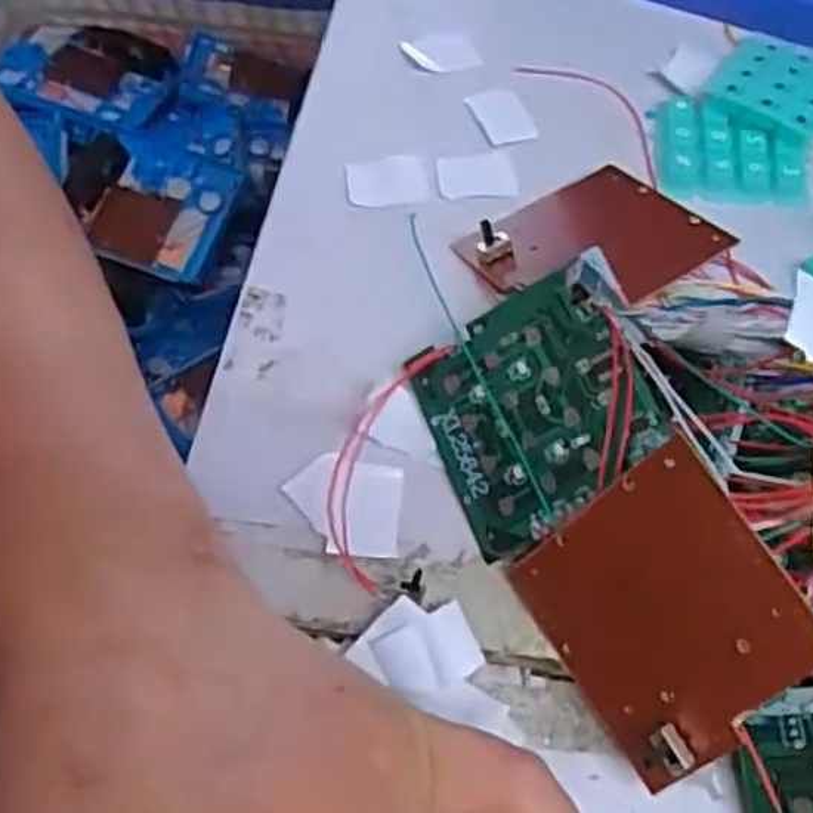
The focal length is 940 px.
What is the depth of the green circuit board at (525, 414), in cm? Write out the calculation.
Edges: (455, 495), (643, 373)
Real span: about 6.8 cm
Span in pixels = sqrt((643 - 455)^2 + (495 - 373)^2) = 224 px
Depth = focal length * real span / span in pixels = 940 * 6.8 / 224 = 28.5 cm
